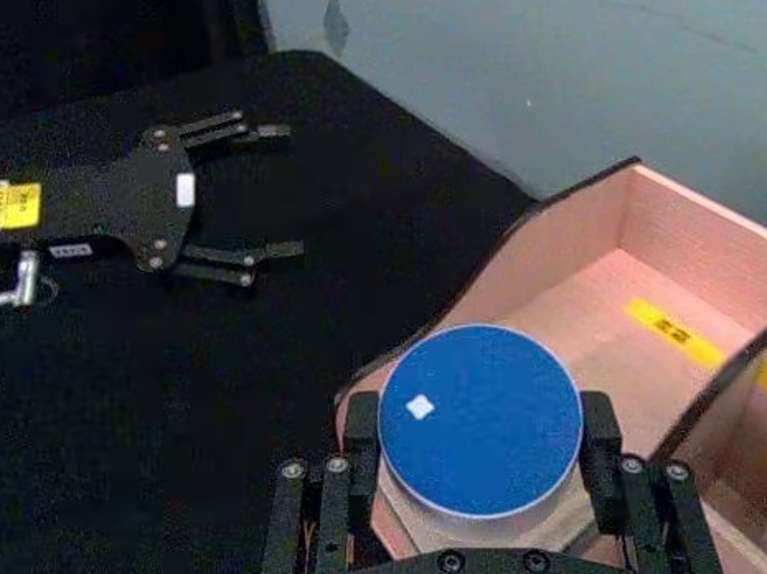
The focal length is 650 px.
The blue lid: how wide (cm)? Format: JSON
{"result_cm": 4.6}
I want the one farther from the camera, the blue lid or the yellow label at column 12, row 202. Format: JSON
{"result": "yellow label"}
